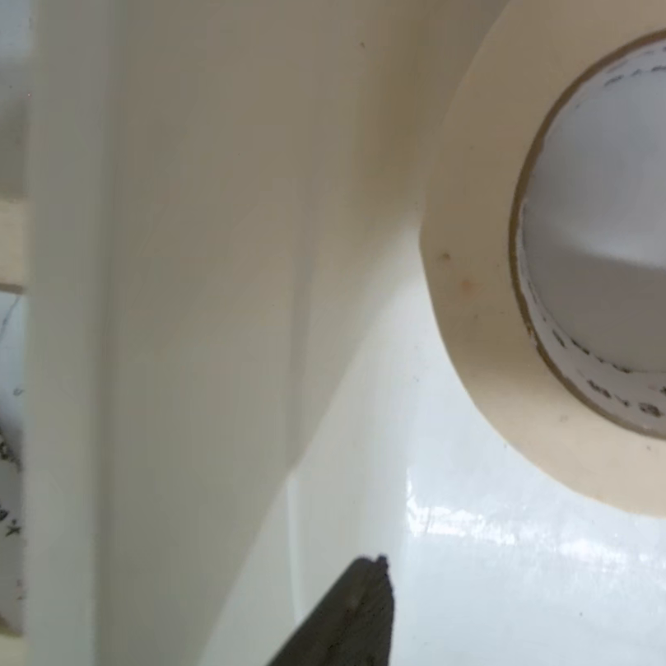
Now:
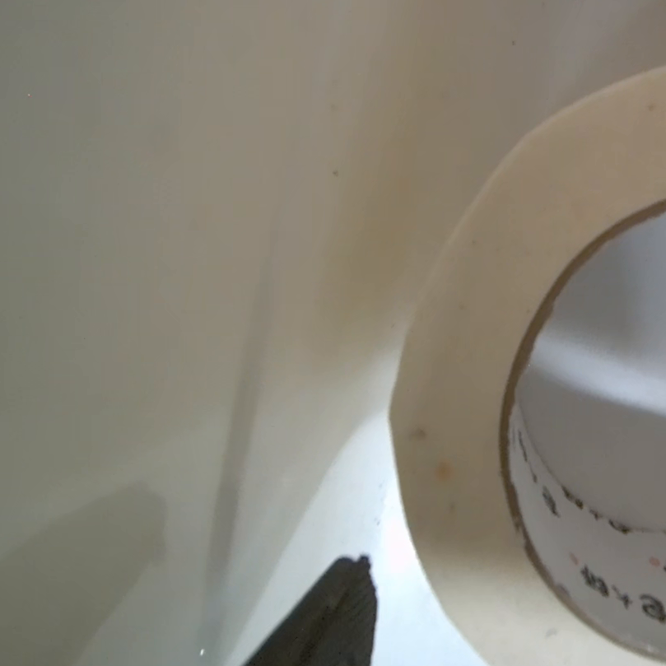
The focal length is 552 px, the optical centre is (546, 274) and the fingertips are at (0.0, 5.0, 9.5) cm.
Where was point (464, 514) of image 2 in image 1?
[486, 322]
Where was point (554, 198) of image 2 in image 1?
[537, 52]
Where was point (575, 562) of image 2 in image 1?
[582, 375]
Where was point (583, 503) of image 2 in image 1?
[588, 351]
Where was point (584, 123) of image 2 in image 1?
out of view
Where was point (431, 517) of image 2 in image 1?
[460, 326]
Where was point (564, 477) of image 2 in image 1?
[570, 329]
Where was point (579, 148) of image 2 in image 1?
[554, 8]
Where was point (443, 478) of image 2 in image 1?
[466, 292]
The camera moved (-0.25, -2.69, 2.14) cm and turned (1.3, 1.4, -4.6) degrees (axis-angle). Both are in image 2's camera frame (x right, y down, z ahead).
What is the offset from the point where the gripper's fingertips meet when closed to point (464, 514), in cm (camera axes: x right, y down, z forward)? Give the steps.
Same point in image 1: (486, 322)
Lens distortion: small
Without the rotation = (486, 322) rotated by (-1.3, -1.4, 4.6) degrees = (468, 329)
Shift in y = 329 - 514 = -185 px
Pixels from centre = 329 - 274 = 55 px
Depth = (focal length · move down - pixels from centre · move ahead) / shift = (552 · (-2.69) - 55 · 2.14) / (-185) = (-1484.88 - 117.7) / (-185) = -1602.58 / (-185) = 8.7 cm
Right of the camera ≈ -1.3 cm
Down from the camera ≈ 3.5 cm
From the fingertips = (right, down, depth) - fingertips = (-1.3, 3.5, 8.7) - (0.0, 5.0, 9.5) = (-1.3, -1.5, -0.8) cm
Between the fingers? maybe
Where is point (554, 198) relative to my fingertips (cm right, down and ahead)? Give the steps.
Same point in image 1: (537, 52)
Lens distortion: small, but non-square pixels can throw off triangulation
Depth ≈ 8.6 cm
Right of the camera = (x - centre x) · depth / focal length = (554 - 546) · 8.6 / 552 = 0.1 cm
Down from the camera = (y - centre y) · depth / focal length = (198 - 274) · 8.6 / 552 = -1.2 cm
From the fingertips = (right, down, depth) - fingertips = (0.1, -1.2, 8.6) - (0.0, 5.0, 9.5) = (0.1, -6.2, -0.9) cm
Between the fingers? no
